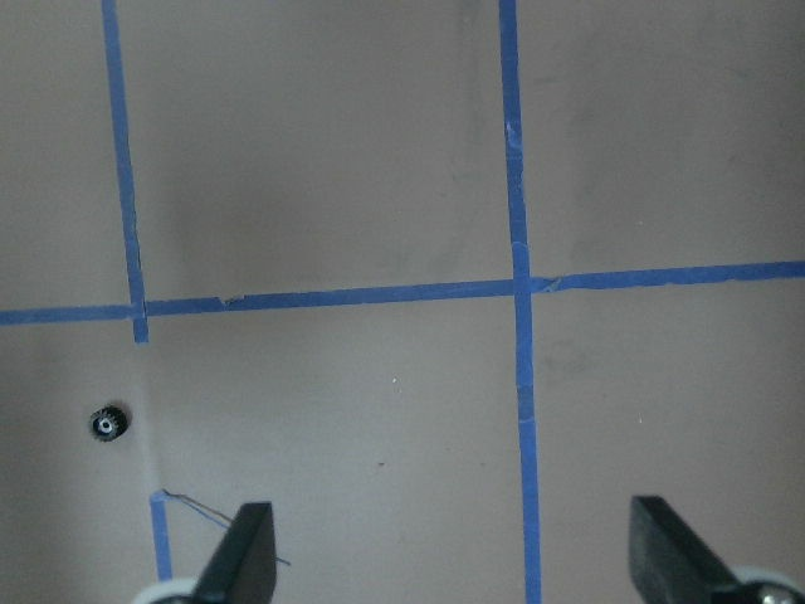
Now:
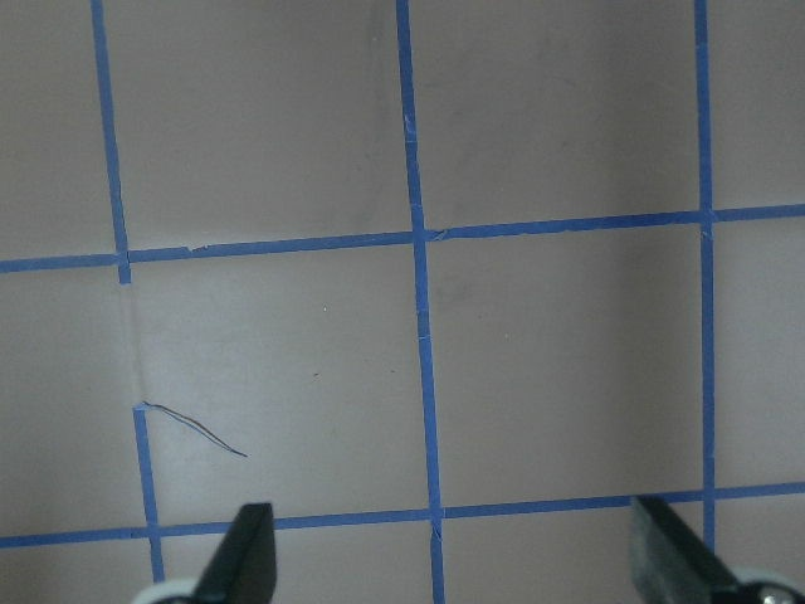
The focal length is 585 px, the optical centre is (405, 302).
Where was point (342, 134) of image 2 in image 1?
[421, 148]
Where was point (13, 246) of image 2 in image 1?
[7, 292]
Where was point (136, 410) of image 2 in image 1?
[154, 501]
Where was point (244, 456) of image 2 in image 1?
[288, 564]
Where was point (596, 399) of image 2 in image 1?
[765, 511]
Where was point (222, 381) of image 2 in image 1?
[260, 469]
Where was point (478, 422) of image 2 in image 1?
[598, 535]
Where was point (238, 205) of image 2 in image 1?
[283, 244]
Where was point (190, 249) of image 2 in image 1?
[222, 301]
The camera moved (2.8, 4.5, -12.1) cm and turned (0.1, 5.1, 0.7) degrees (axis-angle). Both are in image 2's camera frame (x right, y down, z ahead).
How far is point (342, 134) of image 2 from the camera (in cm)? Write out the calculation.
In image 1: (421, 148)
Lens distortion: small
Corrected for the turn = (421, 148) rotated by (-0.1, -5.1, -0.7) degrees = (367, 149)
Disparity in x = 367 - 342 = 25 px
Pixels from centre = 367 - 405 = -38 px
Depth = (focal length * move right - pixels from centre * move ahead) / disparity = (585 * 2.8 - (-38) * (-12.1)) / 25 = (1638 - 459.8) / 25 = 1178.2 / 25 = 47.1 cm
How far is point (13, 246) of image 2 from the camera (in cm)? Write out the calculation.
In image 1: (7, 292)
Lens distortion: small
Corrected for the turn = (7, 292) rotated by (-0.1, -5.1, -0.7) degrees = (-74, 298)
Disparity in x = -74 - 13 = -87 px
Pixels from centre = -74 - 405 = -479 px
Depth = (focal length * move right - pixels from centre * move ahead) / disparity = (585 * 2.8 - (-479) * (-12.1)) / (-87) = (1638 - 5795.9) / (-87) = -4157.9 / (-87) = 47.8 cm
